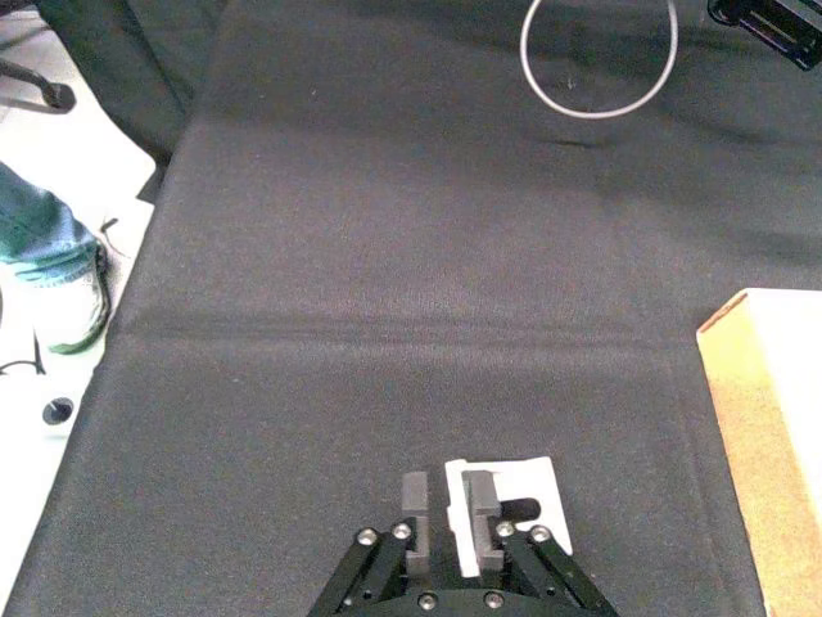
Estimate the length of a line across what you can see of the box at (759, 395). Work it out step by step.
Actual size ≈ 11.3 cm
Edges: (759, 289), (759, 577)
Size in pixels = 577 - 289 = 288 px
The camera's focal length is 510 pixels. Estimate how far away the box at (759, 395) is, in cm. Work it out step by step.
Depth = focal length · actual size / size in pixels = 510 · 11.3 / 288 = 20.0 cm
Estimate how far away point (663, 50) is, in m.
0.345
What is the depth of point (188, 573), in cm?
18.3
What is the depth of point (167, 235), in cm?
25.4
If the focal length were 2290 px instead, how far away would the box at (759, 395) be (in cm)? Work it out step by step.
Depth = focal length · actual size / size in pixels = 2290 · 11.3 / 288 = 89.9 cm
